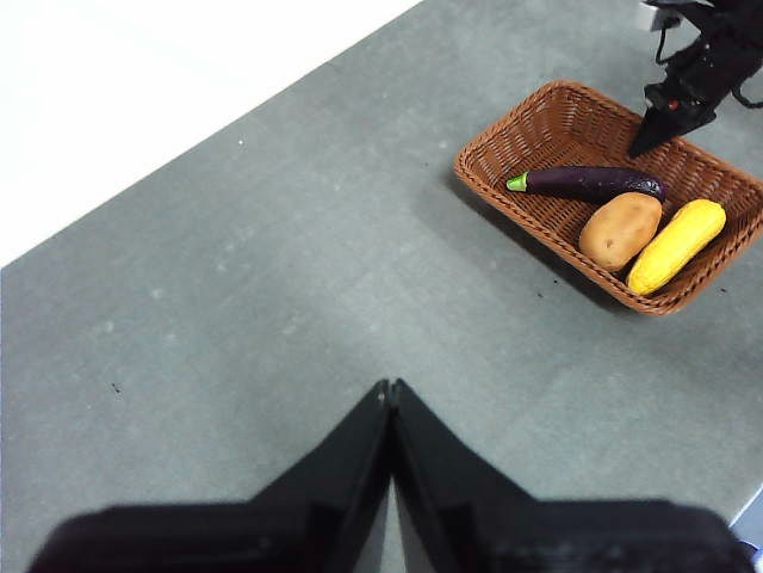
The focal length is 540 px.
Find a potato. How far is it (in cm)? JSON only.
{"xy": [620, 230], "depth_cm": 54.0}
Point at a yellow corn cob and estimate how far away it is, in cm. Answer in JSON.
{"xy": [676, 245], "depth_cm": 52.3}
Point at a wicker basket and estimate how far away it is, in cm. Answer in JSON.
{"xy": [483, 179], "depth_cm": 65.1}
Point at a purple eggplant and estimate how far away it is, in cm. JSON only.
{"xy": [590, 182], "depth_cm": 59.3}
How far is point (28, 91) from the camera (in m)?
0.624
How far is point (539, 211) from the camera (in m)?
0.625
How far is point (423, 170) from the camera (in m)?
0.717
